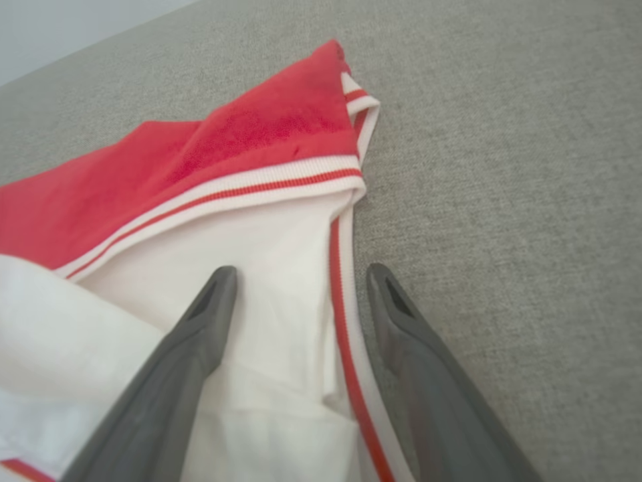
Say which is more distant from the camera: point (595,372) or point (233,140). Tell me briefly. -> point (233,140)
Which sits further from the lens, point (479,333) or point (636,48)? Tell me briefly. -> Farther: point (636,48)
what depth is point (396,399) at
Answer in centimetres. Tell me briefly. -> Somewhere near 8.5 cm.
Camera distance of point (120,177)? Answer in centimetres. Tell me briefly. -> 13.5 cm from the camera.
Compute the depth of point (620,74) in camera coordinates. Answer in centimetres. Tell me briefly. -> Depth: 11.8 cm.
